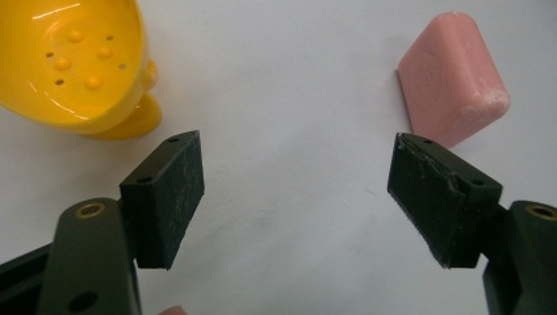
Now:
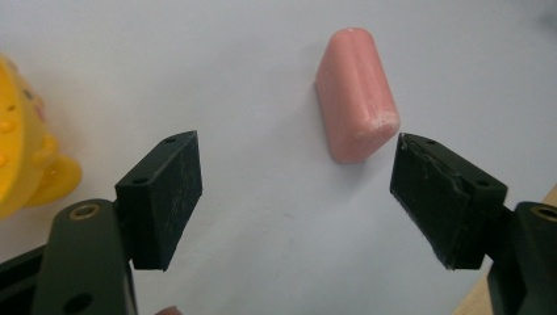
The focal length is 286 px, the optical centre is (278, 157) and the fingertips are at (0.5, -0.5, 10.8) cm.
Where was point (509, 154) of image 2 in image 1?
out of view
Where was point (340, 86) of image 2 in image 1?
[443, 64]
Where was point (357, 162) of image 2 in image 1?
[451, 144]
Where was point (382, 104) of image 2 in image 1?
[492, 82]
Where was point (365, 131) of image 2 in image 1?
[476, 106]
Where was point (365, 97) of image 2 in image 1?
[474, 74]
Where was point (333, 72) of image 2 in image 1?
[432, 52]
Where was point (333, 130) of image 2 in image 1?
[423, 111]
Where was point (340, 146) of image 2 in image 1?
[434, 126]
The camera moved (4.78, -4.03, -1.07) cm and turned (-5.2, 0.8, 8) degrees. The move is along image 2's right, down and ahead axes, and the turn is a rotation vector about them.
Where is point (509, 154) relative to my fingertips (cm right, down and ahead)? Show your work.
Match in image 1: out of view, so can't triangulate
Estimated depth: about 22.3 cm
Right of the camera: about 18.2 cm
Down from the camera: about -0.3 cm
From the fingertips = (right, down, depth) - fingertips = (18.2, -0.3, 22.3) - (0.5, -0.5, 10.8) = (17.7, 0.2, 11.5) cm
Between the fingers? no
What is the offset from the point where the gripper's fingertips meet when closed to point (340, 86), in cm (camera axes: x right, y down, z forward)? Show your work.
Match in image 1: (443, 64)
Lens distortion: small
Without the rotation = (443, 64) rotated by (5.2, -0.8, -8) degrees = (427, 12)
Parallax in x = 427 - 340 = 87 px
Pixels from centre = 427 - 278 = 149 px
Depth = (focal length * move right - pixels from centre * move ahead) / parallax = (286 * 4.78 - 149 * (-1.07)) / 87 = (1367.08 - (-159.43)) / 87 = 1526.51 / 87 = 17.5 cm
Right of the camera = (x - centre x) * depth / focal length = (340 - 278) * 17.5 / 286 = 3.8 cm
Down from the camera = (y - centre y) * depth / focal length = (86 - 157) * 17.5 / 286 = -4.3 cm
From the fingertips = (right, down, depth) - fingertips = (3.8, -4.3, 17.5) - (0.5, -0.5, 10.8) = (3.3, -3.8, 6.7) cm
Between the fingers? no
